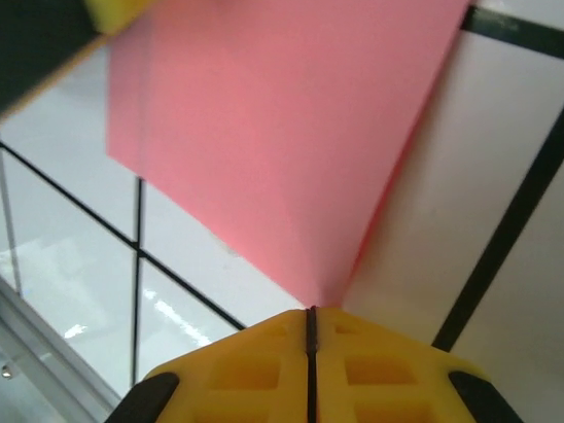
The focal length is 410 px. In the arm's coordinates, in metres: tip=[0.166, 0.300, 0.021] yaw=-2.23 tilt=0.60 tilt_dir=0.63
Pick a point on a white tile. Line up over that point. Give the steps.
White tile: pixel (499, 99)
Spot straight below the gripper: (335, 307)
Error right in the image ≈ 0.032 m
Error up in the image ≈ 0.053 m
Image right, in the arm's axes = (cos(yaw), sin(yaw)) = (cos(-2.23), sin(-2.23)) = (-0.612, -0.790)
Image up, in the arm's axes = (-sin(yaw), cos(yaw)) = (0.790, -0.612)
Move = error right · image right + error up · image up = 0.032 · (-0.612, -0.790) + 0.053 · (0.790, -0.612) = (0.022, -0.058) m
Target = tip + move = (0.166, 0.300) + (0.022, -0.058) = (0.188, 0.242) m
Length of the move = √(0.022² + (-0.058)²) = 0.062 m
Already lined up (within 0.02 m)? 0.062 ≥ 0.02, so no
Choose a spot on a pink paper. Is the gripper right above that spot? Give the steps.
Pink paper: pixel (273, 83)
Spot straight below the gripper: (335, 307)
Error right in the image ≈ -0.015 m
Error up in the image ≈ 0.054 m
Image right, in the arm's axes = (cos(yaw), sin(yaw)) = (cos(-2.23), sin(-2.23)) = (-0.612, -0.790)
Image up, in the arm's axes = (-sin(yaw), cos(yaw)) = (0.790, -0.612)
Move = error right · image right + error up · image up = -0.015 · (-0.612, -0.790) + 0.054 · (0.790, -0.612) = (0.052, -0.021) m
Target = tip + move = (0.166, 0.300) + (0.052, -0.021) = (0.218, 0.279) m
Length of the move = √(0.052² + (-0.021)²) = 0.056 m
Lined up (within 0.02 m)? 0.056 ≥ 0.02, so no
